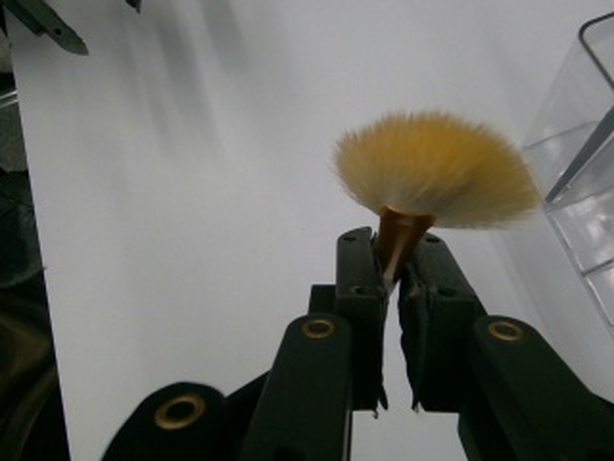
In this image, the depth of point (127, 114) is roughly 0.32 meters.
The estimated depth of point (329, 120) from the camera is 0.28 meters.
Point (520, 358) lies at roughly 0.06 meters from the camera.
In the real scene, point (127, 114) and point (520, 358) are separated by 0.33 meters, point to point.
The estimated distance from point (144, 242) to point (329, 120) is 0.15 meters.
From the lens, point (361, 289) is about 0.08 meters away.
